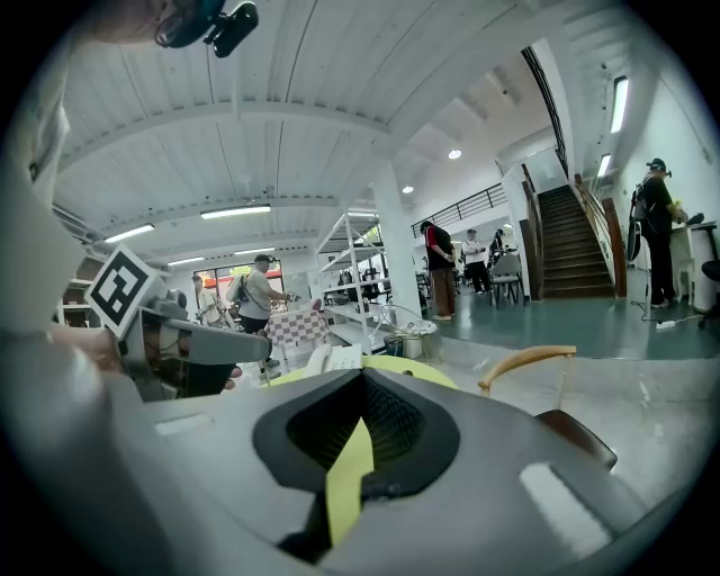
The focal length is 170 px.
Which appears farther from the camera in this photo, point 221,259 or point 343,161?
point 221,259

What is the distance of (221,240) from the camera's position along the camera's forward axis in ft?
12.396

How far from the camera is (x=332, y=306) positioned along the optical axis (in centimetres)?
341.4

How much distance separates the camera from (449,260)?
220.1 cm

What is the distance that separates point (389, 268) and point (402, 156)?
5636mm

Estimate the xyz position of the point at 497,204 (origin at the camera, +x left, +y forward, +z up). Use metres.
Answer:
(-4.478, 4.424, 2.690)

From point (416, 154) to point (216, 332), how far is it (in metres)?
7.566

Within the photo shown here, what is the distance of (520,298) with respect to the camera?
84.43 inches

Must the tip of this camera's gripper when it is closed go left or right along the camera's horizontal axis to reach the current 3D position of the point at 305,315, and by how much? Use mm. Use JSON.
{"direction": "left", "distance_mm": 681}

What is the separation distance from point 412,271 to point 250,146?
2.504 metres

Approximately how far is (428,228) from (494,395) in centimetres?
217.1

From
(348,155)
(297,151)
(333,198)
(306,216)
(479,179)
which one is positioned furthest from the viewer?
(479,179)

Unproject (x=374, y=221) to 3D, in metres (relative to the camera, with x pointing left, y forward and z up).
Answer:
(-0.163, 2.278, 0.898)

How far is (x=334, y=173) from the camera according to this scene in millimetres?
2460

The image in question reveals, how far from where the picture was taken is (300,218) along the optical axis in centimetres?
392.3

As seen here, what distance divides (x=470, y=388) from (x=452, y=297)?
138.7 cm

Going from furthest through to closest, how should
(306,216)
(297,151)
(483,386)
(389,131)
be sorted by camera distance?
(306,216), (297,151), (389,131), (483,386)

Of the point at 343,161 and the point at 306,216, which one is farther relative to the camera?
the point at 306,216

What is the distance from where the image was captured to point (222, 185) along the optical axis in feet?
6.379

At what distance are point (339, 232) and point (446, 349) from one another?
205.1cm

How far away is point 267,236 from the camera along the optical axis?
4.326 metres

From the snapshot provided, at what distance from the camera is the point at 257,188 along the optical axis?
2.326 metres

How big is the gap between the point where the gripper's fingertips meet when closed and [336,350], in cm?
47.7

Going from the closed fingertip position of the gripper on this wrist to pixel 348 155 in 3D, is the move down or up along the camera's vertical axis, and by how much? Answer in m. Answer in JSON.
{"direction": "up", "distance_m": 1.908}

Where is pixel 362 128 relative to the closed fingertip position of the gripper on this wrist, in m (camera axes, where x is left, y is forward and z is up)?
(-0.011, 1.331, 1.731)

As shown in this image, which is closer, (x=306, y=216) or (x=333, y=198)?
(x=333, y=198)

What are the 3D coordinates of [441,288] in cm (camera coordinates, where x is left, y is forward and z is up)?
(-112.0, 227.5, -4.5)
